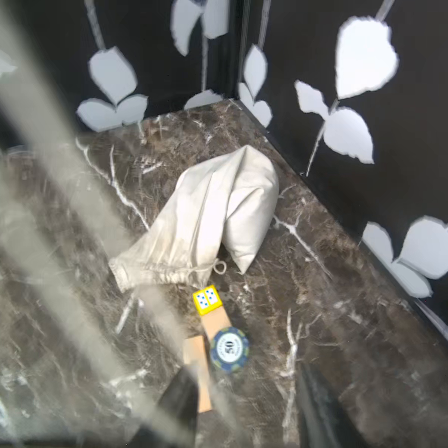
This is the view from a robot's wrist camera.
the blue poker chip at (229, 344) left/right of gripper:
left
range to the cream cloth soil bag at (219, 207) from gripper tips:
247 millimeters
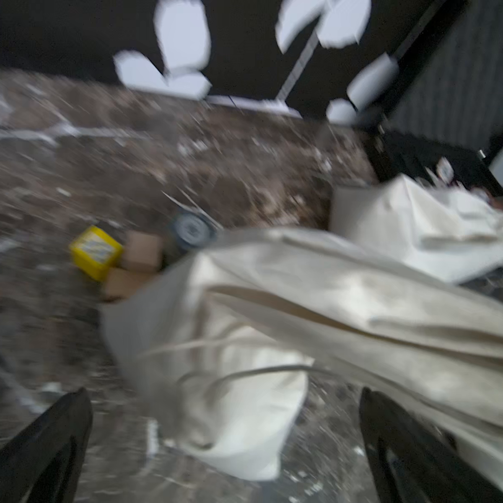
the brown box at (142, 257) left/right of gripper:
left
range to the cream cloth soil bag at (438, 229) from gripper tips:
357 millimeters
